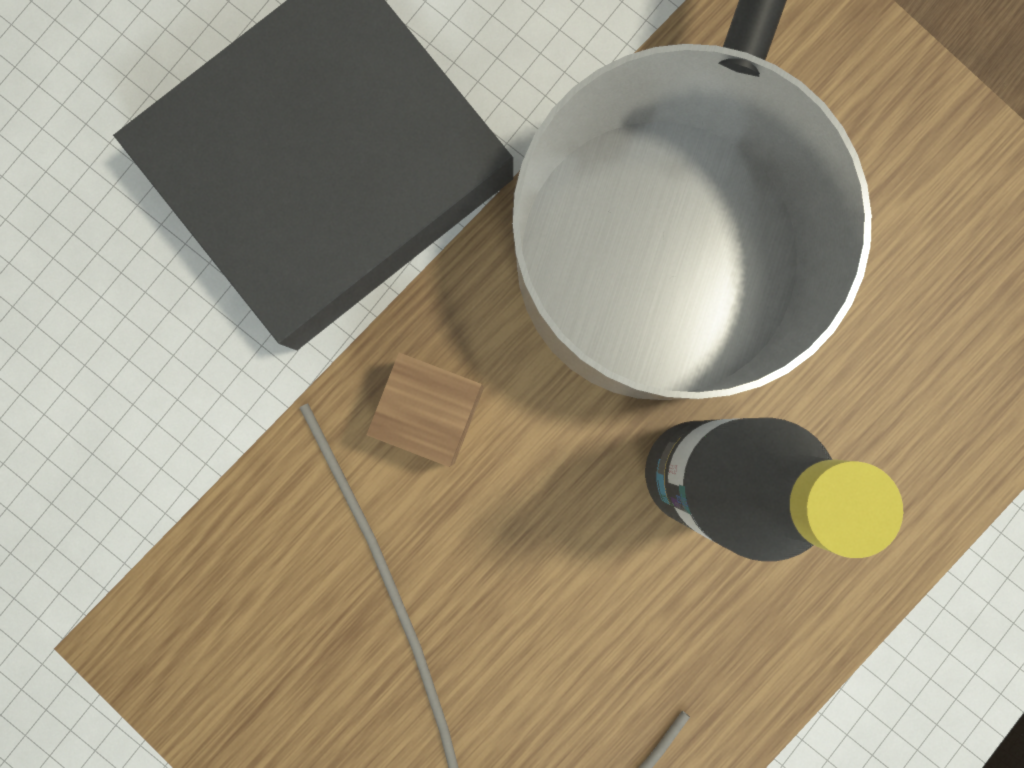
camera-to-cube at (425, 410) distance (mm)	459
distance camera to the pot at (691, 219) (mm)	507
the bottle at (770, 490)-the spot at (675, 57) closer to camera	bottle at (770, 490)
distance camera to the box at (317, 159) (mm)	469
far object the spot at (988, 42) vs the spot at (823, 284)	spot at (988, 42)
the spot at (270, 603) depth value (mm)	499
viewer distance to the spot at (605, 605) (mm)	500
